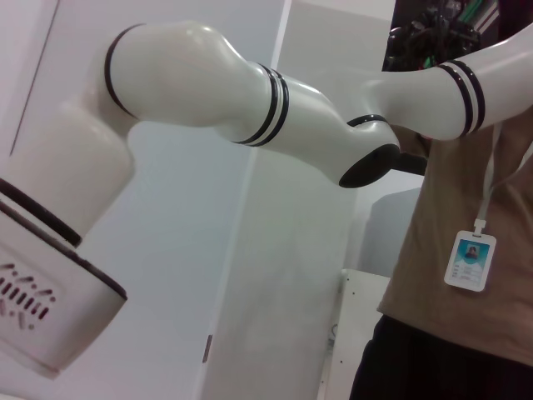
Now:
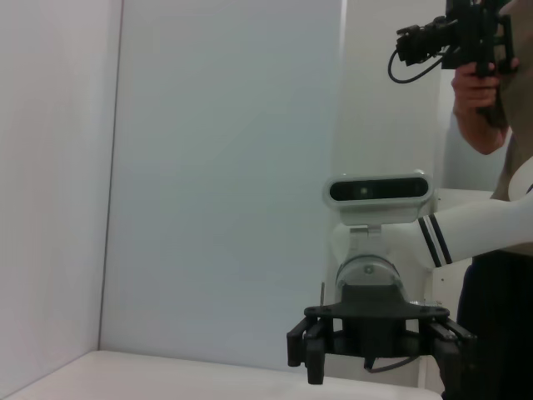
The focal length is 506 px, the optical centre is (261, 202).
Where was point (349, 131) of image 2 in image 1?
[272, 199]
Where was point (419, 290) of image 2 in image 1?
[316, 370]
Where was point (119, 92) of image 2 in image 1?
[30, 99]
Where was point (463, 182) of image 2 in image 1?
[375, 272]
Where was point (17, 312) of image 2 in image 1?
out of view
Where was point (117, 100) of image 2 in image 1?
[25, 107]
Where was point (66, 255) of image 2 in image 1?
out of view
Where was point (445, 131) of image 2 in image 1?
[365, 222]
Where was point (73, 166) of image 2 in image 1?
out of view
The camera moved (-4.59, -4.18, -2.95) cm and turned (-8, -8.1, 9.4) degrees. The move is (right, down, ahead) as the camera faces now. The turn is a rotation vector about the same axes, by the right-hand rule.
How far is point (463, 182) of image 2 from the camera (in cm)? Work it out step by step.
Same point in image 1: (375, 272)
Lens distortion: small
With the camera's turn undone = (375, 272) rotated by (8, 8.1, -9.4) degrees = (456, 176)
Shift in x = 456 - 463 = -7 px, too small to triangulate
Depth by eye: about 355.3 cm
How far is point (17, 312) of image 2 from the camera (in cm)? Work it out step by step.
Same point in image 1: out of view, so can't triangulate
Depth by eye: about 67.2 cm
